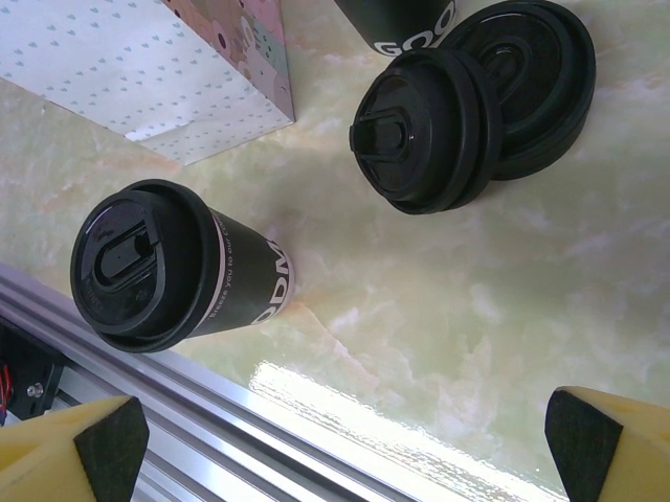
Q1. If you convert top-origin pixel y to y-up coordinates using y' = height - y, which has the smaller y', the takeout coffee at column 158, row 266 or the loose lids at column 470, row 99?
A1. the takeout coffee

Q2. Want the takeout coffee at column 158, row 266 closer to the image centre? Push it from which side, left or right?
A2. left

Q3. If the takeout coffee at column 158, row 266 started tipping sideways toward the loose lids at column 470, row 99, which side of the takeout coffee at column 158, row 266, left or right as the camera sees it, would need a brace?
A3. right

